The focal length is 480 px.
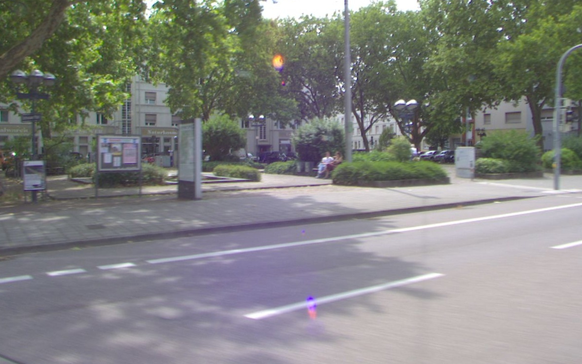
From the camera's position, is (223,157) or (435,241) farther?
(223,157)

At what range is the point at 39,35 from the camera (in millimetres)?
16546

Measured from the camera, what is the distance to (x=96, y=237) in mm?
9090

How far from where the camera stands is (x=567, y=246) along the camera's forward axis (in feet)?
27.6

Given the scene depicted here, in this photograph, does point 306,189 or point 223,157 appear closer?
point 306,189

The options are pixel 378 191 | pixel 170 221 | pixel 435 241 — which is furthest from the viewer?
pixel 378 191

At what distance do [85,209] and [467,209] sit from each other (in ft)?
35.5

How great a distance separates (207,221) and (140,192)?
716 cm

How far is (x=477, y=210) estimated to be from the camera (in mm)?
14059

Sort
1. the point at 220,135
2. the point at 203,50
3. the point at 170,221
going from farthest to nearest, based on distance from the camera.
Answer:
the point at 220,135
the point at 203,50
the point at 170,221

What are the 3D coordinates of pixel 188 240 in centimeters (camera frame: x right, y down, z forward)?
(-197, 109, 941)

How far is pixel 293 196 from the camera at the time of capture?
1619cm

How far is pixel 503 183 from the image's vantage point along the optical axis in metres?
22.8

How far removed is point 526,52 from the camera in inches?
1390

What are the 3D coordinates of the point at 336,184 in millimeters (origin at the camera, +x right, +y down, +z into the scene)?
(2030, 98, 21831)

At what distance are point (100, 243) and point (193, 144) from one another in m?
6.09

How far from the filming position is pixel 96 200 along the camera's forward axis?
14.8m

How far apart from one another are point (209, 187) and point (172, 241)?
10.3m

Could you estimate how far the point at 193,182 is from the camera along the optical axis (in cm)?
1463

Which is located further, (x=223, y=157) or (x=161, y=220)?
(x=223, y=157)

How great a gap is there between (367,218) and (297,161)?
54.9 ft

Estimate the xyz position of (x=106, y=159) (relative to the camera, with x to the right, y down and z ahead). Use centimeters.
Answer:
(-590, -70, 1545)

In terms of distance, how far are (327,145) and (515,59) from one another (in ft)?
59.0
